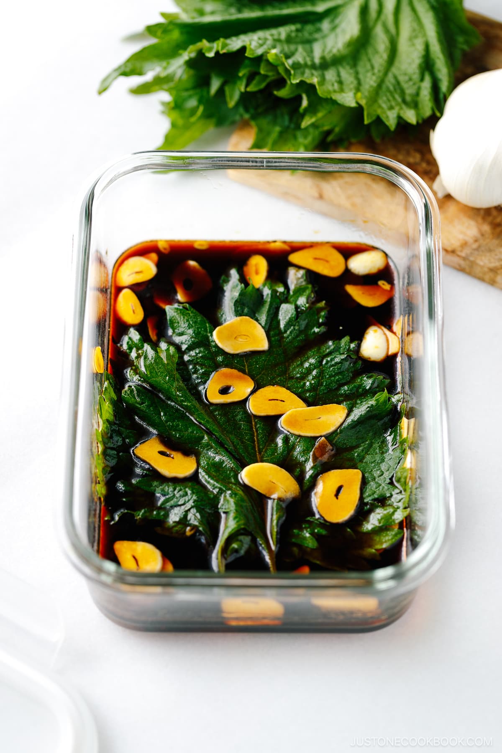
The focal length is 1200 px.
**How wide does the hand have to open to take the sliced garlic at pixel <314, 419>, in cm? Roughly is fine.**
I'd put it at 1 cm.

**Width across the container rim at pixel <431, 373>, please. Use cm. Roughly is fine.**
Around 12 cm across.

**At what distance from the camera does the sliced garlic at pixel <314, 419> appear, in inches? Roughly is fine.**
16 in, roughly.

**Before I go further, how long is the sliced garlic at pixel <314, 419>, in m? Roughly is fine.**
Probably 0.02 m.

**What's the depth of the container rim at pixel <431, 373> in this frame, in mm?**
Somewhere near 388 mm.

